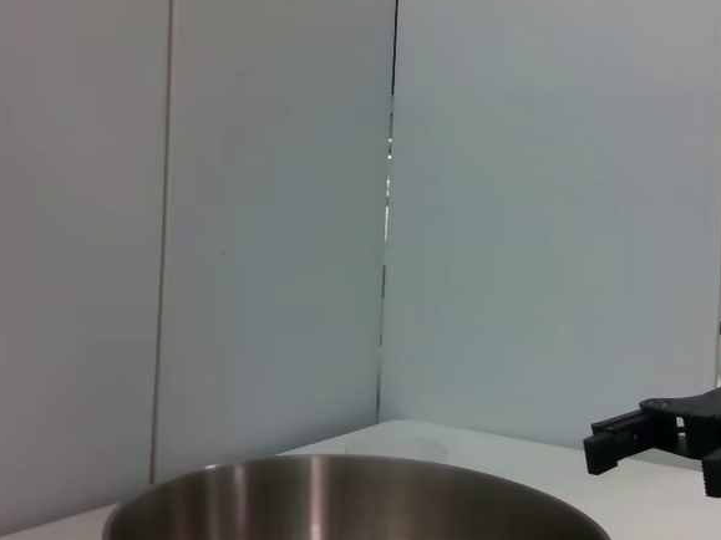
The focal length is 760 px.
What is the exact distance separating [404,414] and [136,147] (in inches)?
19.89

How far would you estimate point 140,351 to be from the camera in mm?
632

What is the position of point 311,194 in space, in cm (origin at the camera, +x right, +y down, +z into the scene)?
(-5.4, -8.4, 83.7)

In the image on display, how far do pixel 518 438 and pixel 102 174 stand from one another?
21.71 inches

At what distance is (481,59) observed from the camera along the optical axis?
925 millimetres

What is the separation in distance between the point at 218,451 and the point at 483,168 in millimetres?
453

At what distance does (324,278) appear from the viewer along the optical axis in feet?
2.839

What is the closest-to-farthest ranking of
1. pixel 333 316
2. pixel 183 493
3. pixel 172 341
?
pixel 183 493 → pixel 172 341 → pixel 333 316

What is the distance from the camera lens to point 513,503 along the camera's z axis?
1.305ft

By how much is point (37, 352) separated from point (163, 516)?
245 mm

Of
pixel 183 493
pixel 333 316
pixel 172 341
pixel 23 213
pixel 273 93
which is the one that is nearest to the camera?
pixel 183 493

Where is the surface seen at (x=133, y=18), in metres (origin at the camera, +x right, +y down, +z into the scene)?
(-0.183, -0.204, 0.612)

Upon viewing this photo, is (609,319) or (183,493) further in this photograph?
(609,319)

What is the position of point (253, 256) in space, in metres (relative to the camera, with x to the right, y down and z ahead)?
(-0.107, -0.013, 0.755)

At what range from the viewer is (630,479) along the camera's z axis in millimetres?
743

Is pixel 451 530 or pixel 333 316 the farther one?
pixel 333 316

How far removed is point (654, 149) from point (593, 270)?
142 millimetres

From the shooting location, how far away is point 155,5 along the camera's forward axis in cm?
63.1

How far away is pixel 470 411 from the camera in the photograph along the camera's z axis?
36.09 inches

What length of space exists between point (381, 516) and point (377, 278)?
560 millimetres

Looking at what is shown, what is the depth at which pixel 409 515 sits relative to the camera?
42.2 centimetres

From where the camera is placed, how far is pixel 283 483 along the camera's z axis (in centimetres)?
42.0
